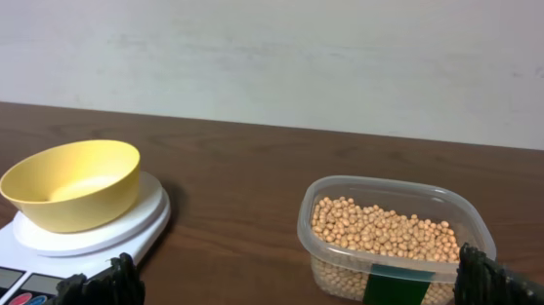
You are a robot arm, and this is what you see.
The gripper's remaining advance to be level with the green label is 12.3 cm.
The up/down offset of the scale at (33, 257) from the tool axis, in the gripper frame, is 12.1 cm down.
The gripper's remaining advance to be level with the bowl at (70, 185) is 23.5 cm.
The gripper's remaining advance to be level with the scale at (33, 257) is 15.9 cm.
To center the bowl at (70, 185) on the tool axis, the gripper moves 24.4 cm left and 8.4 cm down.
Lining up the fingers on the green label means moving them 8.3 cm right and 12.5 cm down.
